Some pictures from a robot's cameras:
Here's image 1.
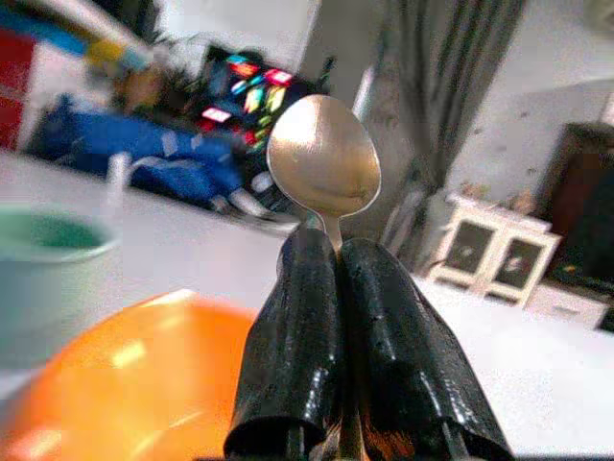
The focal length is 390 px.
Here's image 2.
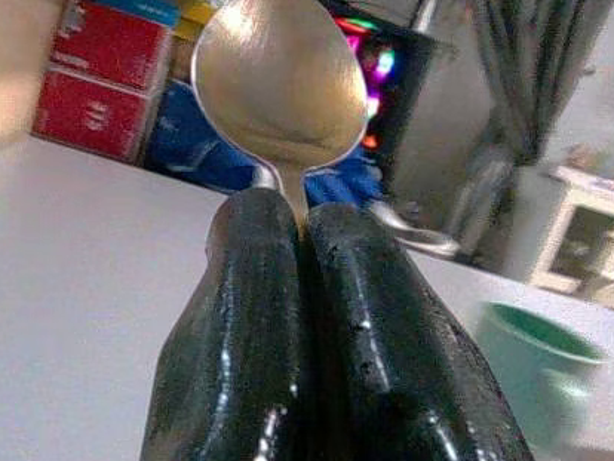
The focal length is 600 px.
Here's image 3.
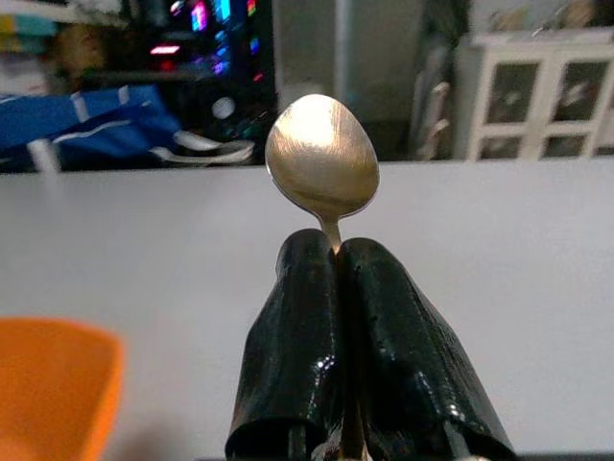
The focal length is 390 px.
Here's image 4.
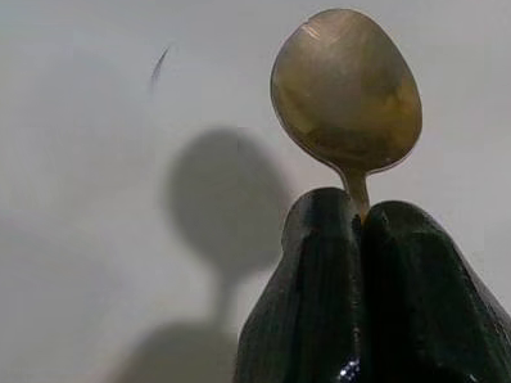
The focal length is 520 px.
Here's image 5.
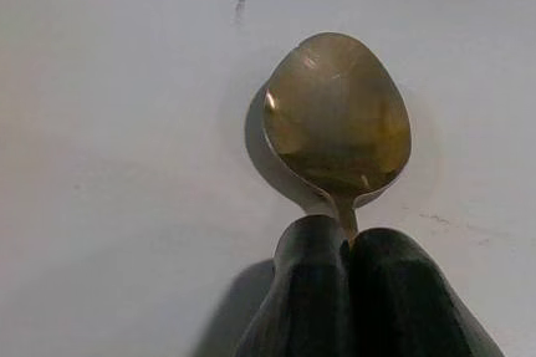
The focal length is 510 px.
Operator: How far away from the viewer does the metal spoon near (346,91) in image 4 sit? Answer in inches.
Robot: 5.1
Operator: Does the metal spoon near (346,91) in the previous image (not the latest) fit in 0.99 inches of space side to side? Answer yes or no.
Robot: no
